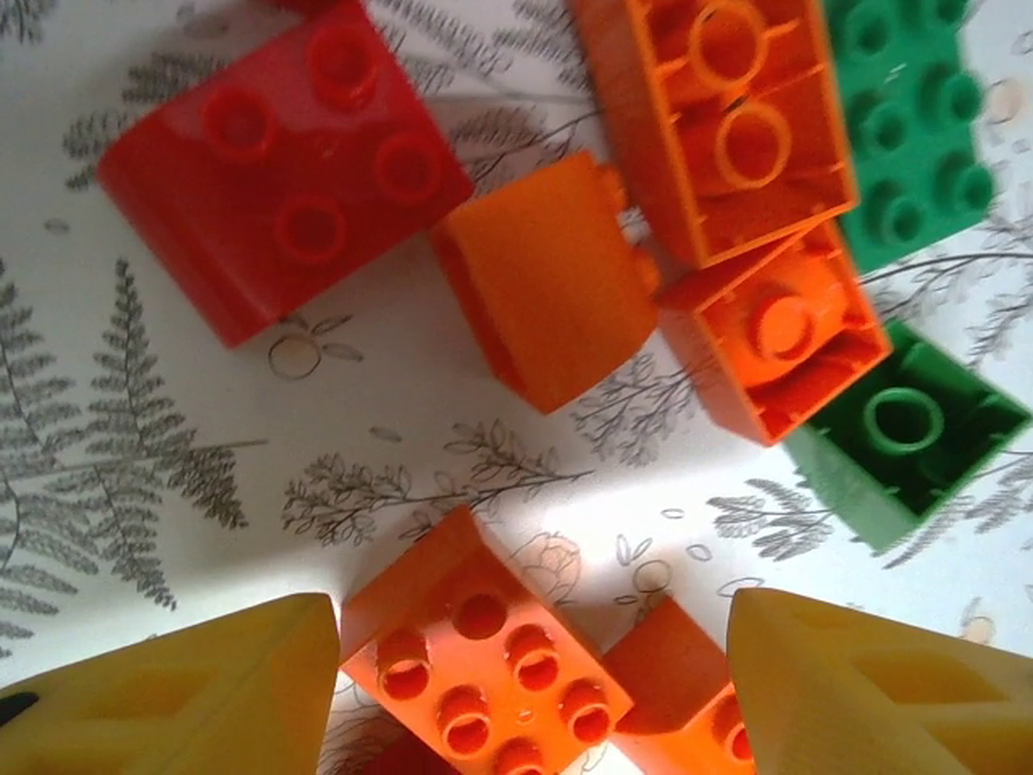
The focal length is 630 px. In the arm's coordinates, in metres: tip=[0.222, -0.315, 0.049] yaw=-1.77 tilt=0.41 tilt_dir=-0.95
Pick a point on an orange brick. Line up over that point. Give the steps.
Orange brick: at (486, 654)
Where the gripper would land: (510, 578)
Error right in the image ≈ -0.004 m
Error up in the image ≈ -0.014 m
Image right, in the arm's axes = (cos(yaw), sin(yaw)) = (cos(-1.77), sin(-1.77)) = (-0.198, -0.980)
Image up, in the arm's axes = (-sin(yaw), cos(yaw)) = (0.980, -0.198)
Move = error right × image right + error up × image up = -0.004 × (-0.198, -0.980) + (-0.014) × (0.980, -0.198) = (-0.013, 0.007) m
Goal = tip + move = (0.222, -0.315) + (-0.013, 0.007) = (0.209, -0.308) m
Length of the move = √((-0.013)² + 0.007²) = 0.015 m
Lined up to begin with (within 0.02 m)? 0.015 < 0.02, so yes
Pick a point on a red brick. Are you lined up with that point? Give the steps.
Red brick: at (276, 162)
Where the gripper would land: (510, 578)
Error right in the image ≈ -0.032 m
Error up in the image ≈ 0.066 m
Image right, in the arm's axes = (cos(yaw), sin(yaw)) = (cos(-1.77), sin(-1.77)) = (-0.198, -0.980)
Image up, in the arm's axes = (-sin(yaw), cos(yaw)) = (0.980, -0.198)
Move = error right × image right + error up × image up = -0.032 × (-0.198, -0.980) + 0.066 × (0.980, -0.198) = (0.071, 0.018) m
Goal = tip + move = (0.222, -0.315) + (0.071, 0.018) = (0.293, -0.297) m
Length of the move = √(0.071² + 0.018²) = 0.073 m
Lined up (within 0.02 m)? 0.073 ≥ 0.02, so no
